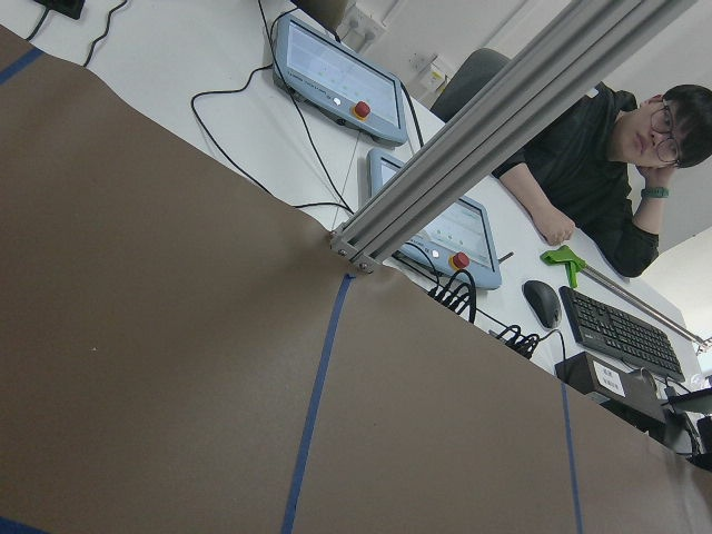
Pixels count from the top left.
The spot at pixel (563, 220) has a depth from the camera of 49.4 in.
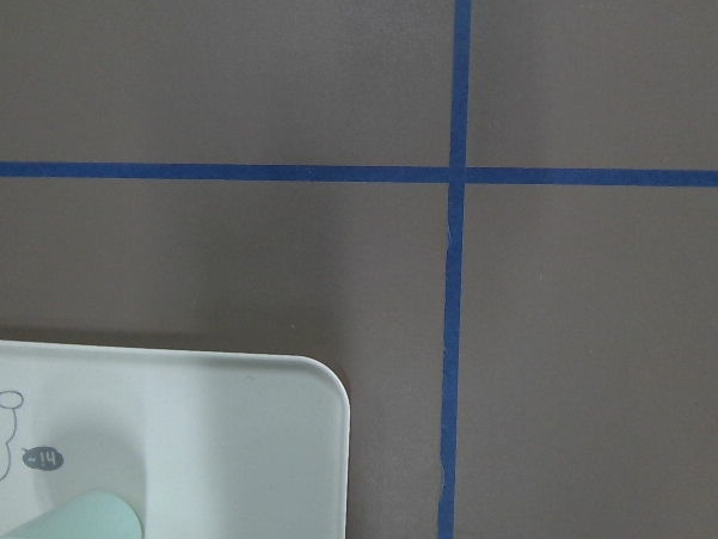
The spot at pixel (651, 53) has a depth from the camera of 13.3 in.
